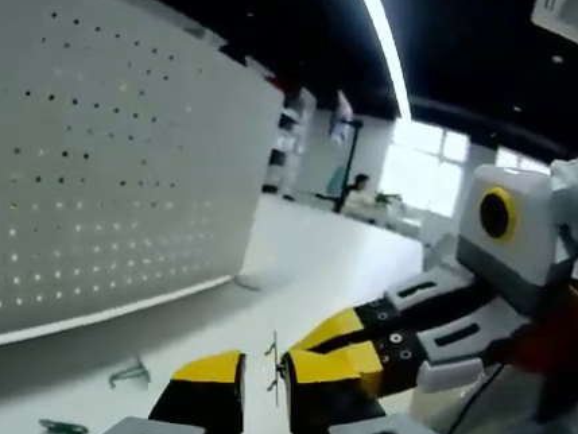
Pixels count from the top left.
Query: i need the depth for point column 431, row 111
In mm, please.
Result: The depth is 4431 millimetres.
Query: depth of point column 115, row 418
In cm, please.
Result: I'd say 16.9 centimetres.
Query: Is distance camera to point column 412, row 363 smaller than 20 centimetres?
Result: Yes
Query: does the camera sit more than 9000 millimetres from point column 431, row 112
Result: No
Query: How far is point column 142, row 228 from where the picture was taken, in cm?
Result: About 32.3 centimetres from the camera.
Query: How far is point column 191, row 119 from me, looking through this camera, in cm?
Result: That's 34.2 centimetres.
